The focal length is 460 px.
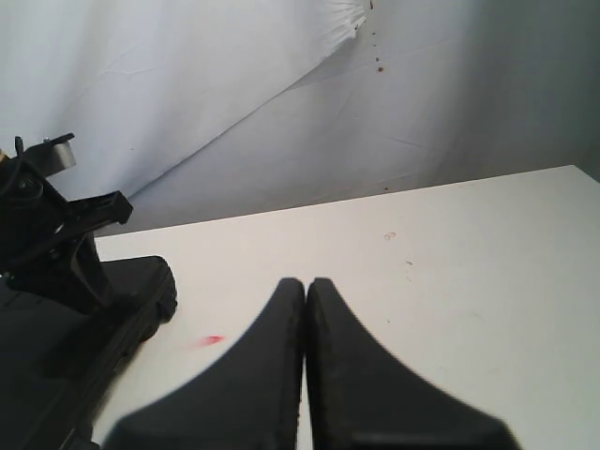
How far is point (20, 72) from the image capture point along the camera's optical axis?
89.7cm

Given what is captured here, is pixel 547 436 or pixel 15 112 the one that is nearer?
pixel 547 436

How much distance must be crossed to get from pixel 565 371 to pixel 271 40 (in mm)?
719

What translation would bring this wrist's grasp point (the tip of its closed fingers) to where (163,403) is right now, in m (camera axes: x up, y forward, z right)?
(0.008, -0.059, -0.019)

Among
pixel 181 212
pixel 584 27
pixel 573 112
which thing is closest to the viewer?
pixel 584 27

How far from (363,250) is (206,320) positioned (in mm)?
200

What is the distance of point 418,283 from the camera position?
1.580 feet

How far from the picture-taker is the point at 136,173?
3.233ft

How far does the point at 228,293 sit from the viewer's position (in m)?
0.533

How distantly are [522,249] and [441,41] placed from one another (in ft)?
1.630

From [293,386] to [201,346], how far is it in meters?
0.416

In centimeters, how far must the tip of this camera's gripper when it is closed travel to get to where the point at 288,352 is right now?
4.2

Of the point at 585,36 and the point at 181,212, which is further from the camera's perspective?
the point at 181,212

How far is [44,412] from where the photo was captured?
13.07 inches

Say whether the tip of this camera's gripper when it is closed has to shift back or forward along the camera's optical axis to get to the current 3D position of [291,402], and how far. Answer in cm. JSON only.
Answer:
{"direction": "back", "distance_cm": 5.8}

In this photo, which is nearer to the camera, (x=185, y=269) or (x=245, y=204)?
(x=185, y=269)

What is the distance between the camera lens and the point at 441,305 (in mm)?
445

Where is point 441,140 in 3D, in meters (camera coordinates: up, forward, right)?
(0.133, 0.936, 0.287)

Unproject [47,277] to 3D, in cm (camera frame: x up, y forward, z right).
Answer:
(-5.9, 38.1, -20.5)

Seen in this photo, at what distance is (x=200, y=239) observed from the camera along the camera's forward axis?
0.675 m

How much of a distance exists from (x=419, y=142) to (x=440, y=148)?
0.044 m

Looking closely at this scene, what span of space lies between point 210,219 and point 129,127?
0.836 ft

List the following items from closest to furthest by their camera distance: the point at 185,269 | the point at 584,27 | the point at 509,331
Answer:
the point at 509,331 < the point at 185,269 < the point at 584,27

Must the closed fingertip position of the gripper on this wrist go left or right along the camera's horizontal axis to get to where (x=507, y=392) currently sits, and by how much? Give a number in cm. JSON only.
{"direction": "right", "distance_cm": 15.2}

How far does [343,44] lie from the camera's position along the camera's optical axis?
85.3 cm

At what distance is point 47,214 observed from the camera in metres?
0.370

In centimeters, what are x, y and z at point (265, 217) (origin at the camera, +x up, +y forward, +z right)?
(-1.8, 70.1, -5.1)
